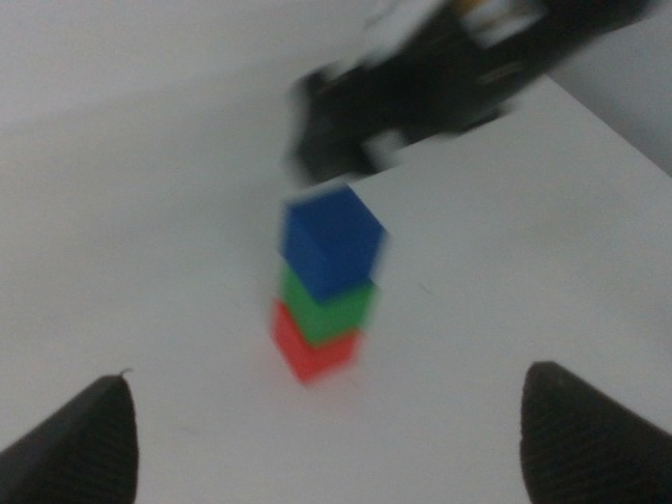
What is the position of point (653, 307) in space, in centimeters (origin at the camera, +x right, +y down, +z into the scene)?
(28.7, 5.0, 58.6)

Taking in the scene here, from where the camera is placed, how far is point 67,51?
600 millimetres

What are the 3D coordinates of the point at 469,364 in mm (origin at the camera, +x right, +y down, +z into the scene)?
(110, 93, 526)

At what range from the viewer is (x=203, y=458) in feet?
1.480

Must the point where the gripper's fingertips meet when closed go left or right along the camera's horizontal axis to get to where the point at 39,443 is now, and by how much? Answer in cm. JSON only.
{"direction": "left", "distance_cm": 4.2}

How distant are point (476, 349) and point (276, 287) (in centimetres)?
17.8

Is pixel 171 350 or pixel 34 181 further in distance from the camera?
pixel 34 181

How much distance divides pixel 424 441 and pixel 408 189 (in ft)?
0.864

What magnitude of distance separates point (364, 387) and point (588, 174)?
1.186ft

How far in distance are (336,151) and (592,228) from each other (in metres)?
0.423

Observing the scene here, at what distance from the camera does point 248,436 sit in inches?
18.33

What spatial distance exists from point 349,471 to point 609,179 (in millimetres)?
431

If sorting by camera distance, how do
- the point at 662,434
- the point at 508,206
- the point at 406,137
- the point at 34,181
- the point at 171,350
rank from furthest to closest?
the point at 508,206
the point at 34,181
the point at 171,350
the point at 406,137
the point at 662,434

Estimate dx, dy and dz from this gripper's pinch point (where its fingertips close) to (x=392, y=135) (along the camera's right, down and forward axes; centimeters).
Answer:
(2.6, -8.3, 17.5)

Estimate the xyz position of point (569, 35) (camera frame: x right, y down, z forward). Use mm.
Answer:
(87, -81, 242)

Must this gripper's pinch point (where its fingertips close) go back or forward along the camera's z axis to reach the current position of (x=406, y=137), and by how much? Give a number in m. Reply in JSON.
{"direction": "forward", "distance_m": 0.174}

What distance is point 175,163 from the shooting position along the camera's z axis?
0.630 meters

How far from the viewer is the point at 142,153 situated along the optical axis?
633 mm

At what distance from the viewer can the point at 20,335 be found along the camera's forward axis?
49.5cm

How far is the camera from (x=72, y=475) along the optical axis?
3.49 inches

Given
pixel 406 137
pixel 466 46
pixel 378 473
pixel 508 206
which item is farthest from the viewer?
pixel 508 206

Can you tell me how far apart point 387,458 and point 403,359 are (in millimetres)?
85

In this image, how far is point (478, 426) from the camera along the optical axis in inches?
19.39

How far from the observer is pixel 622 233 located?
639 mm

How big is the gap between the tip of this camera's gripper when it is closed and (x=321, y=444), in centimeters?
36.8

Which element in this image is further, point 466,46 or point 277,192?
point 277,192

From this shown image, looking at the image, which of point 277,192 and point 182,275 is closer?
point 182,275
